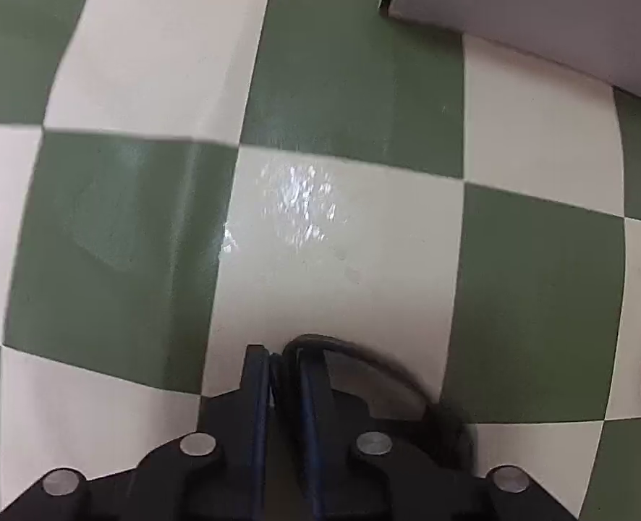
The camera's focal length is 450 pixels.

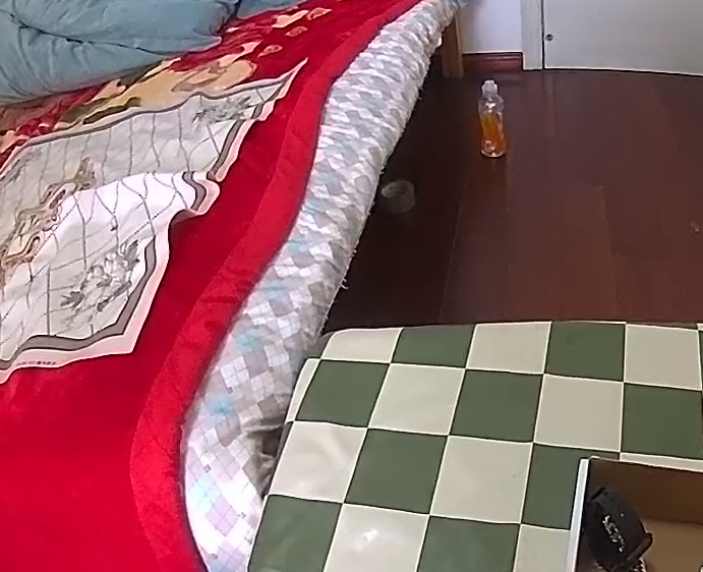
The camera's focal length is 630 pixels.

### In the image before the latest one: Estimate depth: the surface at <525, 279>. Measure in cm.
14.2

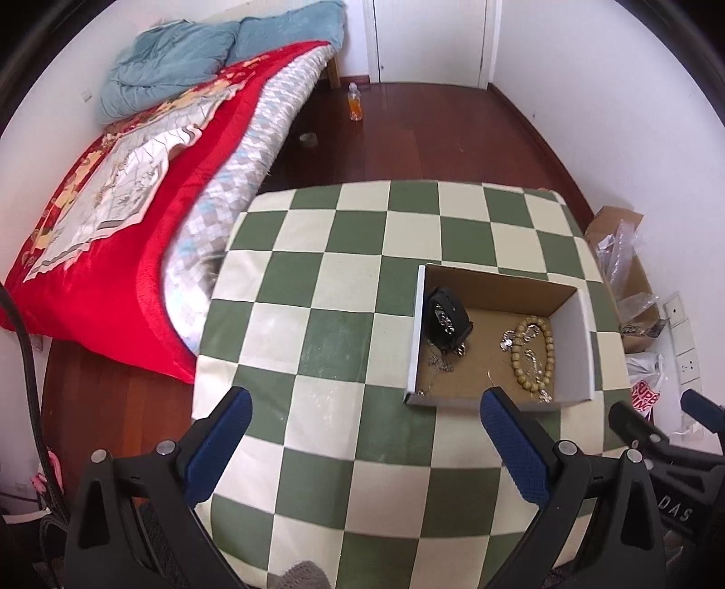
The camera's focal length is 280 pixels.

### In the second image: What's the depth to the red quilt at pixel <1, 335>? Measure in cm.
77.9

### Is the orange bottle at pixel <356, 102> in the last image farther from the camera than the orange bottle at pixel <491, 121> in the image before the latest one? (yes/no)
No.

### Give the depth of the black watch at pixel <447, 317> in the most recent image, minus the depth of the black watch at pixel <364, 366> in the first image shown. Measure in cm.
9.5

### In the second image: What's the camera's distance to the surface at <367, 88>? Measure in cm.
113.3

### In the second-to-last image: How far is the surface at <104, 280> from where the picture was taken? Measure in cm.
77.8

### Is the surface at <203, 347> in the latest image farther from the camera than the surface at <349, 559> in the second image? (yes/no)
No.

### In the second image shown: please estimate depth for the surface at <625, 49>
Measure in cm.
207.6

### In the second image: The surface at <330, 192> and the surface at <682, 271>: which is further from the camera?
surface at <682, 271>

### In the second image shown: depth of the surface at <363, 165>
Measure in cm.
96.8

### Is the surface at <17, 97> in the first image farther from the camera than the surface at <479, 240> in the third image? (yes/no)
No.

